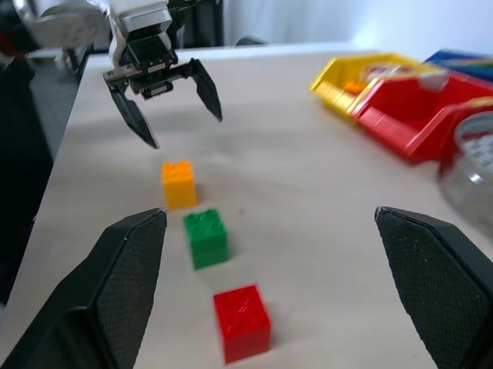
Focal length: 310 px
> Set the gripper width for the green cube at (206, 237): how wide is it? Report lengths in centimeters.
I'd estimate 3.0 centimeters.
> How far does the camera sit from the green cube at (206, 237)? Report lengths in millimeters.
It's 233 millimeters away.
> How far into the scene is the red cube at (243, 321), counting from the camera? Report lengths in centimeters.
Estimated at 18.1 centimeters.
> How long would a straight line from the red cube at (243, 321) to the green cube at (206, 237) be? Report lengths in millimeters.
They're about 72 millimeters apart.
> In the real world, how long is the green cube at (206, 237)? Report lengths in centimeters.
Around 4.5 centimeters long.
